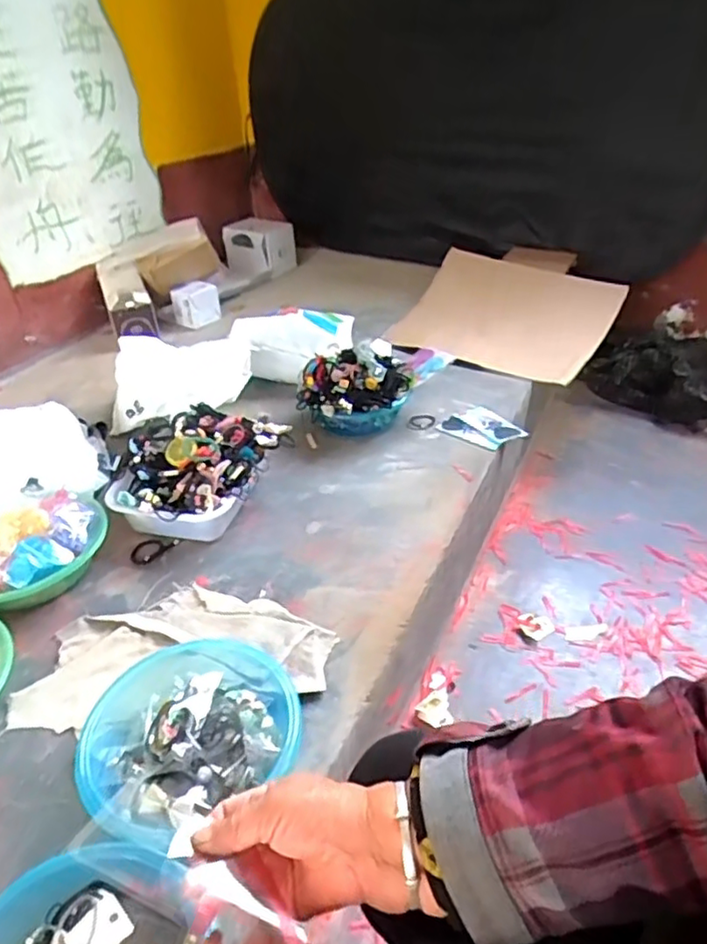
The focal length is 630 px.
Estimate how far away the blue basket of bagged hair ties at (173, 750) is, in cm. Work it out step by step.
Opposite edges: (82, 806), (285, 670)
Actual span ≈ 27.2 cm
Span in pixels = √((285 - 82)² + (806 - 670)²) = 244 px
Depth = focal length · actual span / span in pixels = 630 · 27.2 / 244 = 70.2 cm
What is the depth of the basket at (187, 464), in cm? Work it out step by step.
Opposite edges: (105, 503), (291, 428)
Actual span ≈ 33.8 cm
Span in pixels = √((291 - 105)² + (503 - 428)²) = 201 px
Depth = focal length · actual span / span in pixels = 630 · 33.8 / 201 = 105.9 cm
